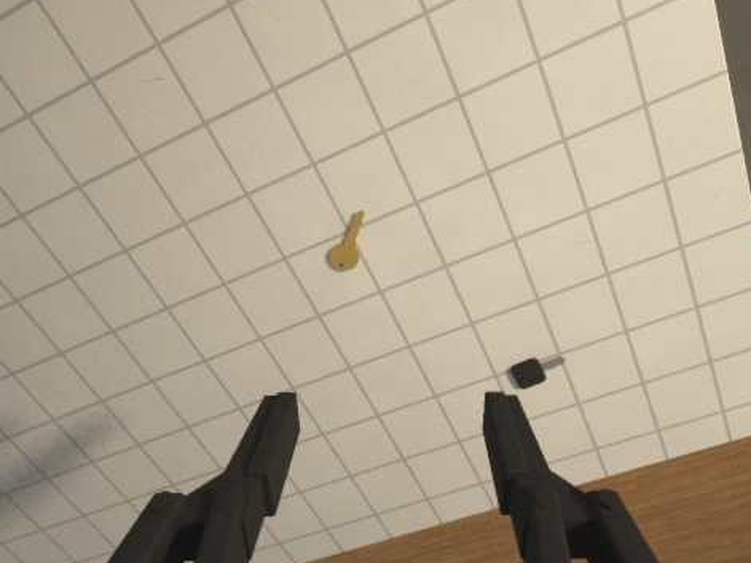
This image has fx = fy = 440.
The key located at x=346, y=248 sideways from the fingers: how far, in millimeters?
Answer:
42 millimeters left to line up with the key located at x=346, y=248.
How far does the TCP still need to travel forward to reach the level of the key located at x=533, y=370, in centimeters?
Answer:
Approximately 20.3 centimeters.
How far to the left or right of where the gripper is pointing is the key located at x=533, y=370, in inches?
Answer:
Should be 4.5 inches right.
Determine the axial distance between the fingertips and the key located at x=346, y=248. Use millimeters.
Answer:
About 208 millimeters.
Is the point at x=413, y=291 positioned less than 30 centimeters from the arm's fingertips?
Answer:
Yep
